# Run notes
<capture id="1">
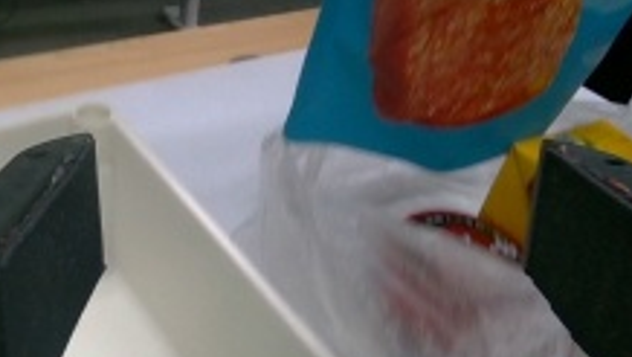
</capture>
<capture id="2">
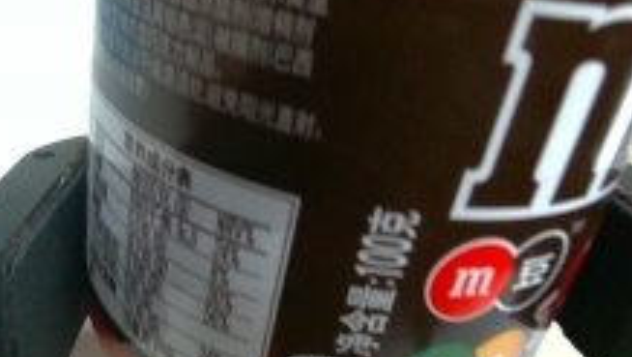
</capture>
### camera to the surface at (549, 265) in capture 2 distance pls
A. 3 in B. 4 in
A

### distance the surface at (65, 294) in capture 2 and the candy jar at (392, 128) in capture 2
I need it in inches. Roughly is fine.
2 in

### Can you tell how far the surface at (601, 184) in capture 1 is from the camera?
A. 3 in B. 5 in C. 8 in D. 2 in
A

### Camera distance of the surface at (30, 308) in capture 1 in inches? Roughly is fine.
3 in

